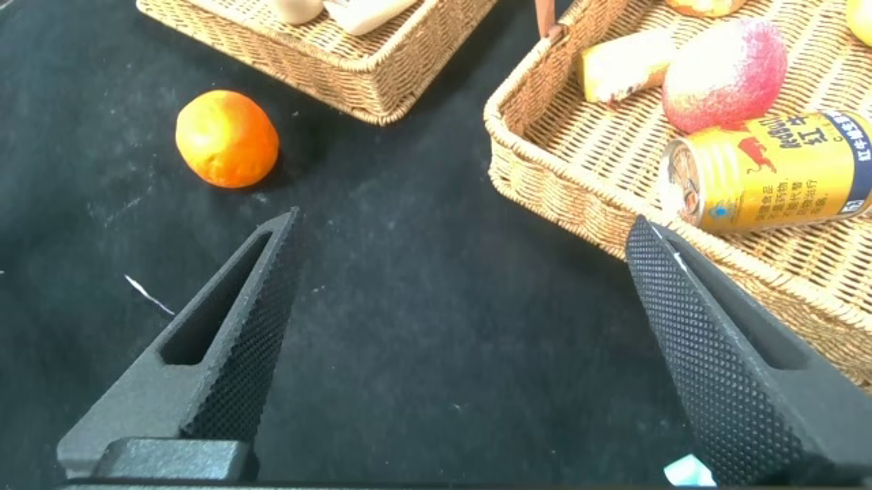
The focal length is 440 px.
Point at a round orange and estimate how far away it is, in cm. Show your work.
Pixel: (228, 136)
Endpoints: (190, 166), (265, 112)
Apparent span = sqrt((265 - 190)^2 + (166 - 112)^2) = 92 px
True span: about 7.0 cm
Distance from the camera = focal length * true span / apparent span = 440 * 7.0 / 92 = 33.5 cm
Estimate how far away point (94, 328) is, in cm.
34.4
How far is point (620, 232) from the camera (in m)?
0.273
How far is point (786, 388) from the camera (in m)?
0.070
